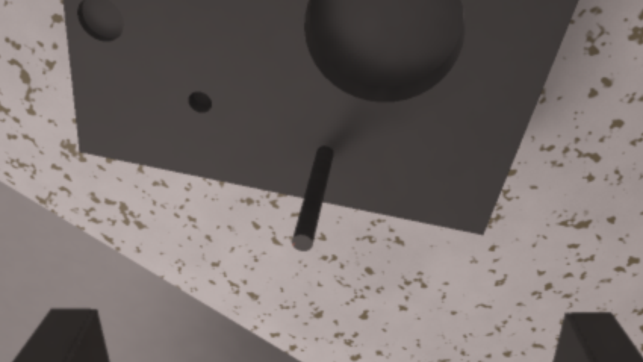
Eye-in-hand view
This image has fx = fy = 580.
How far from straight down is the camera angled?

about 37°

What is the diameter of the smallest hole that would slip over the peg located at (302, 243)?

about 7 mm

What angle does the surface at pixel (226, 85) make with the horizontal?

about 0°

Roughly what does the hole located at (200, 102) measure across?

about 9 mm

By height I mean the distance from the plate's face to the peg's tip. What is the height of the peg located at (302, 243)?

about 52 mm

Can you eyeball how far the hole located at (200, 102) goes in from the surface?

about 6 mm

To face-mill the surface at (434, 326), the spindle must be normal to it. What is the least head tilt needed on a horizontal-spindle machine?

about 90°

